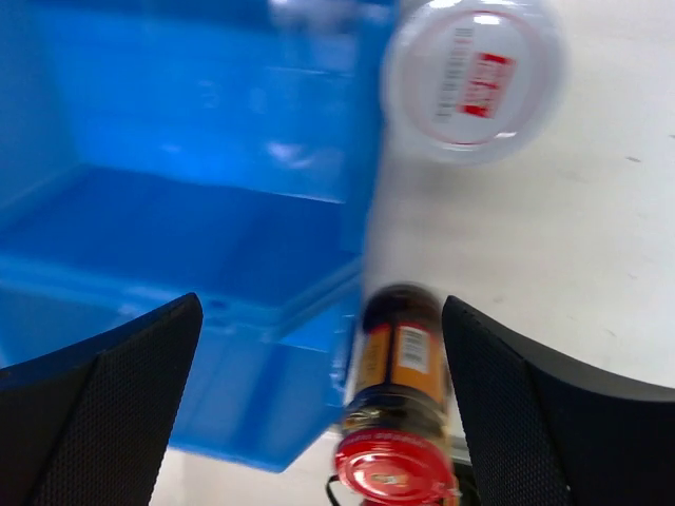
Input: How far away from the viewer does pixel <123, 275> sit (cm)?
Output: Pixel <123, 275> sits about 21.5 cm away.
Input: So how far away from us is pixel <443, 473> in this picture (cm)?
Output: Depth: 21.6 cm.
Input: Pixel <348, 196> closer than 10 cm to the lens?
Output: no
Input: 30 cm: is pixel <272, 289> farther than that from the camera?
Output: no
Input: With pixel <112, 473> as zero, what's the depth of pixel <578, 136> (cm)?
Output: Pixel <578, 136> is farther by 14.0 cm.
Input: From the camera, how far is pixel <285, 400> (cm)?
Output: Close to 34.9 cm.
